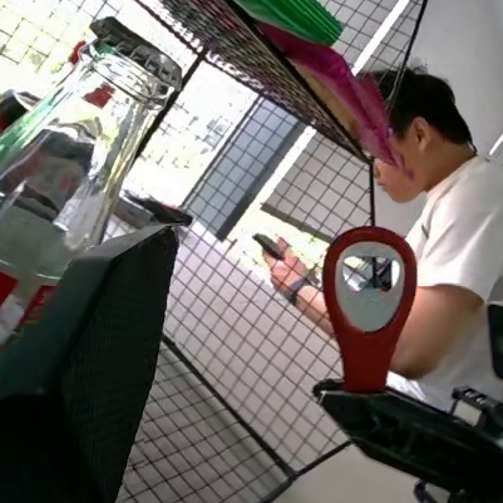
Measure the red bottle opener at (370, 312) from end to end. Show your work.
Physical span ≈ 6.6 cm
Edges: (370, 227), (370, 391)
Span in the image = 391 - 227 = 164 px
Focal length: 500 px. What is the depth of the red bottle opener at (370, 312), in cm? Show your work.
Distance = focal length · physical span / span in the image = 500 · 6.6 / 164 = 20.1 cm
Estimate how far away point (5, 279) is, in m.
0.140
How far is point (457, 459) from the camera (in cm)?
19.6
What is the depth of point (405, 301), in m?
0.201
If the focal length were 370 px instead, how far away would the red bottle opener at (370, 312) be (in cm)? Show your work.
Distance = focal length · physical span / span in the image = 370 · 6.6 / 164 = 14.9 cm
